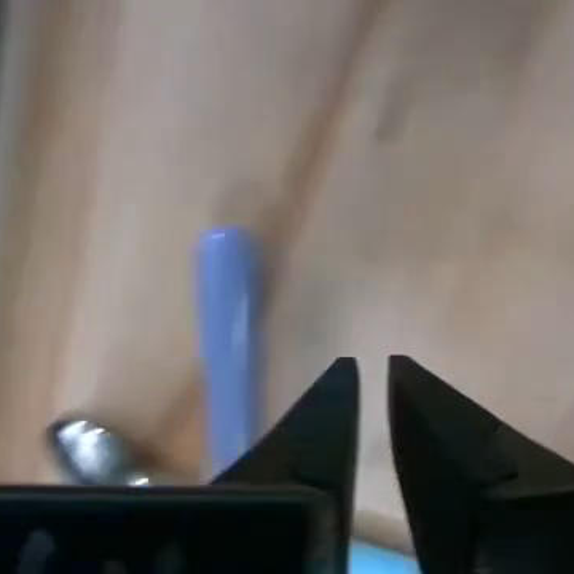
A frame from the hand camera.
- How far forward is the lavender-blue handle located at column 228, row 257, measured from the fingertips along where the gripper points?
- Close to 3.1 cm.
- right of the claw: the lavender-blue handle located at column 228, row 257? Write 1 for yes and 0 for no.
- 0
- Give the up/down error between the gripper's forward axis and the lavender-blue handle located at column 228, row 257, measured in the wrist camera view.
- I'd say 1.8 cm up.
